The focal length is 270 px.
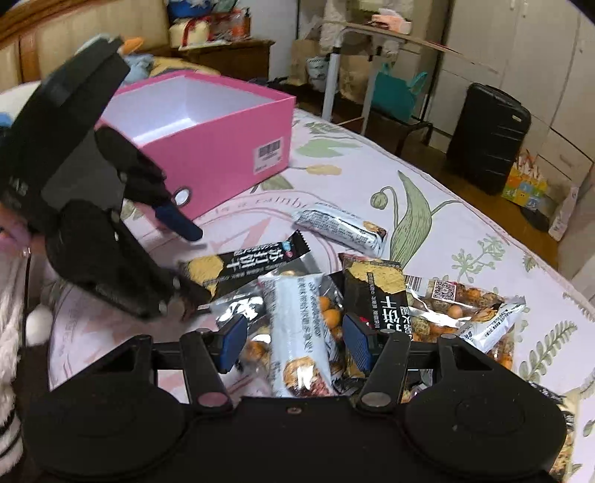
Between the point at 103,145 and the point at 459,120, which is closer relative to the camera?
the point at 103,145

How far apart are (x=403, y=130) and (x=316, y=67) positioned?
0.64m

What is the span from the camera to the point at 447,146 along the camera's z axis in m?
1.38

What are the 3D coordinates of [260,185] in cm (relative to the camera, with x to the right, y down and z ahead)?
(-4.2, -9.4, 35.0)

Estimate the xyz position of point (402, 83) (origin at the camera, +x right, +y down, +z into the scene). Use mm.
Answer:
(551, -883, 1127)

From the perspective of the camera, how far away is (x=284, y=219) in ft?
1.01

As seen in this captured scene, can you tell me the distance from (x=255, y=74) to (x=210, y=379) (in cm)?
142.8

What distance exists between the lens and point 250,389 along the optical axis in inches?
7.29

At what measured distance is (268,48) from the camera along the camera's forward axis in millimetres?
1073

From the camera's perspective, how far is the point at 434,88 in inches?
43.97

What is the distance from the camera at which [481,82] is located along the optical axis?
3.252ft

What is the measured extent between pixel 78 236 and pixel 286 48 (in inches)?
77.40

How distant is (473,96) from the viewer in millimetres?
957

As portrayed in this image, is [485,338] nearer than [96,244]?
No

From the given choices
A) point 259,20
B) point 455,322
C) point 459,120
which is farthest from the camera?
point 259,20

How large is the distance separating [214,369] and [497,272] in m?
0.34

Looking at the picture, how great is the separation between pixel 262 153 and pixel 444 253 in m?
0.25

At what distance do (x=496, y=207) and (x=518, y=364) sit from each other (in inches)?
51.34

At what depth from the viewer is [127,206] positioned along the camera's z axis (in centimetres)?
31.4

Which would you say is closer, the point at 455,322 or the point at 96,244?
the point at 96,244

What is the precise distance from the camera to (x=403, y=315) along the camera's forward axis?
19.1 centimetres

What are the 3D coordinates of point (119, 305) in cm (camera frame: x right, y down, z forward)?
(-9.8, 2.7, 13.2)

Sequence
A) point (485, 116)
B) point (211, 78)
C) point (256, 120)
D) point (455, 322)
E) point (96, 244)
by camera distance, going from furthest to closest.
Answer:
point (485, 116), point (211, 78), point (256, 120), point (455, 322), point (96, 244)
